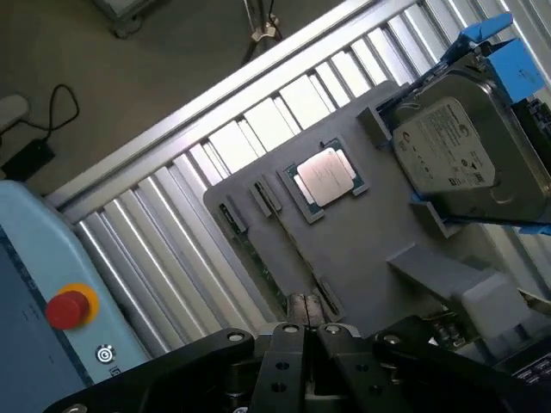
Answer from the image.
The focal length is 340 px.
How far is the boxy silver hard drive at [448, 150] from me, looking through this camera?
8.8 in.

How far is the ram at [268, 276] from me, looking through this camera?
12.5 in.

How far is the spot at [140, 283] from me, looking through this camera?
12.8 in.

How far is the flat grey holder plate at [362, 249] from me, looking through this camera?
12.3 in.

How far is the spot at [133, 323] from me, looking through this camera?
12.8 in.

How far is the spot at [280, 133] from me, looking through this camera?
12.4 in.

